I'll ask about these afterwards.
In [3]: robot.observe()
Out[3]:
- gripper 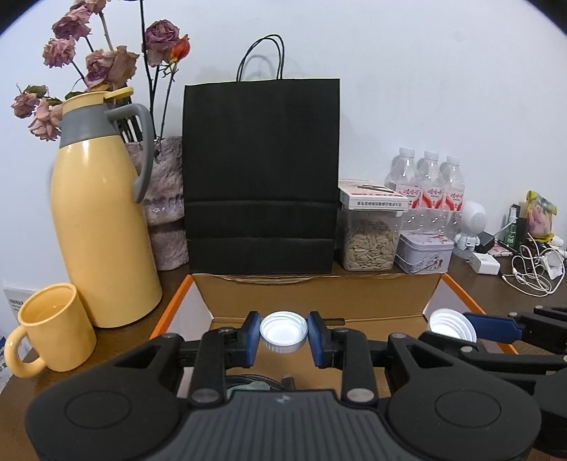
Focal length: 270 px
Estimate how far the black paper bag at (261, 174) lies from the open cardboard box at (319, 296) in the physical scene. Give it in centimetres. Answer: 21.1cm
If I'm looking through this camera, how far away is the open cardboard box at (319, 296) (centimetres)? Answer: 31.8cm
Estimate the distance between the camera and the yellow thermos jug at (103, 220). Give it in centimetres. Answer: 26.1cm
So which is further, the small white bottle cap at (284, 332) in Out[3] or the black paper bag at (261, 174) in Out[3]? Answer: the black paper bag
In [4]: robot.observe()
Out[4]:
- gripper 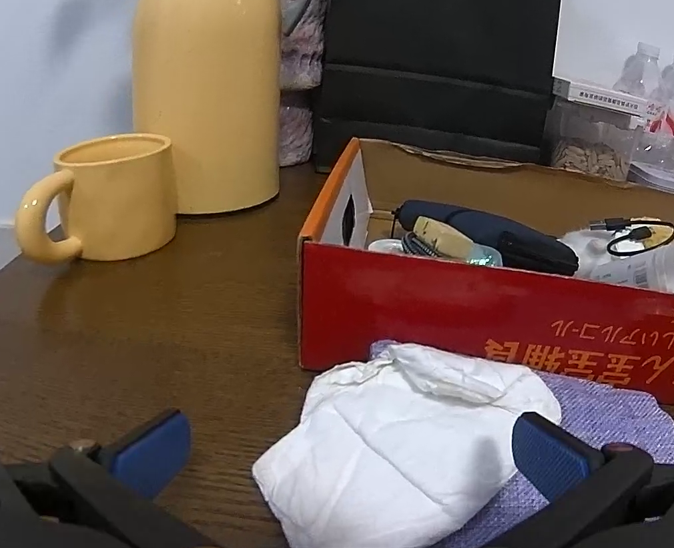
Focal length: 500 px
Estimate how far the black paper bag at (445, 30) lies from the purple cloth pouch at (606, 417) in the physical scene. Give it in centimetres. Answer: 44.8cm
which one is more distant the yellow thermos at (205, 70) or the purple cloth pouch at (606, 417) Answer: the yellow thermos
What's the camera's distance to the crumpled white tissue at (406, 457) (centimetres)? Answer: 16.8cm
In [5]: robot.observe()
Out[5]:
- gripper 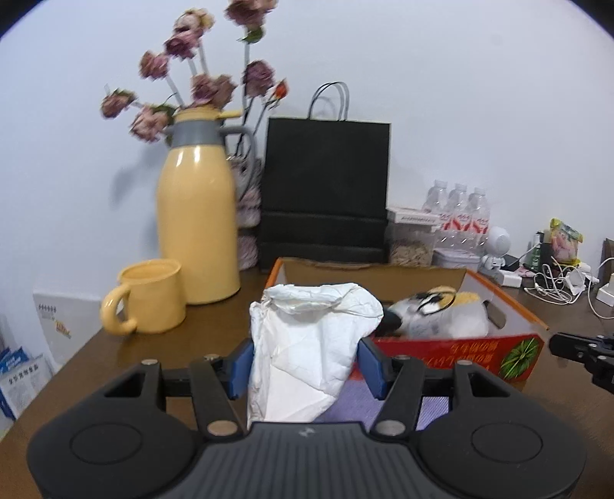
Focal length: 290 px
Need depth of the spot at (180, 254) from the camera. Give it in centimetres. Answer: 40.8cm
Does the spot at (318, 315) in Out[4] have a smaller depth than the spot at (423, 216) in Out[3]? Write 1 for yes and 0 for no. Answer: 1
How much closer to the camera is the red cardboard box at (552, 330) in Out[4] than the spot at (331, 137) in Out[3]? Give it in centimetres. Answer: 15.4cm
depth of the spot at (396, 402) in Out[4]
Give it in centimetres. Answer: 18.4cm
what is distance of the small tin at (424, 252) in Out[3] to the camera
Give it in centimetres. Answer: 43.5cm
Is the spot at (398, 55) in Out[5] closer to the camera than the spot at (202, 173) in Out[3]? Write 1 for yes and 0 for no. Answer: 0
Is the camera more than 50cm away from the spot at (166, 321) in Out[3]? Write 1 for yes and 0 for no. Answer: 0
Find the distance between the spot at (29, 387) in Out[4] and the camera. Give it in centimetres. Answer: 22.1cm
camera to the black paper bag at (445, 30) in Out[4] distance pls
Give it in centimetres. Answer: 49.1cm
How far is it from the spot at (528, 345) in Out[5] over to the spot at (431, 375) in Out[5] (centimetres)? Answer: 24.6cm
